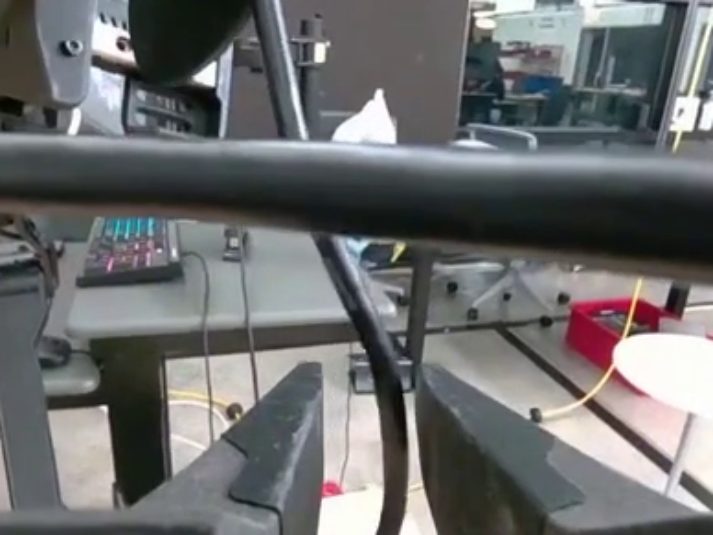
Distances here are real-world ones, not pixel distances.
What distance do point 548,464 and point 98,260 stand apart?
940 mm

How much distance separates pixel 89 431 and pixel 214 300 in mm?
1558

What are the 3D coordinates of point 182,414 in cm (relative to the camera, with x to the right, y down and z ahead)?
(-68.4, 57.7, 227.1)

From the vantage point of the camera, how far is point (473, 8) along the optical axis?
343.9cm

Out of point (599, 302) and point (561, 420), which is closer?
point (561, 420)

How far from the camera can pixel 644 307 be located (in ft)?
9.95

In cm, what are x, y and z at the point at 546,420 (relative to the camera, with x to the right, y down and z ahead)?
(75.1, 60.7, 238.7)

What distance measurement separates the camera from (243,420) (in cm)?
7.9

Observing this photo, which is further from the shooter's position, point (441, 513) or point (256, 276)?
point (256, 276)

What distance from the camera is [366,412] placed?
2352mm

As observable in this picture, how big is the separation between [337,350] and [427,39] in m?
1.77

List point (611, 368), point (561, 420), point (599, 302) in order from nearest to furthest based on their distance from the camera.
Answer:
point (561, 420)
point (611, 368)
point (599, 302)

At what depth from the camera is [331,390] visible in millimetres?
2483

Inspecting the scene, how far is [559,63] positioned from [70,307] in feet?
11.87

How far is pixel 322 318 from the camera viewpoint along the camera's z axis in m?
0.84

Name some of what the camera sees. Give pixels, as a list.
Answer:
- cord [359, 317]

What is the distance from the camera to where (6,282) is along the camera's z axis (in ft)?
1.64

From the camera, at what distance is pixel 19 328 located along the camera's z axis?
503mm
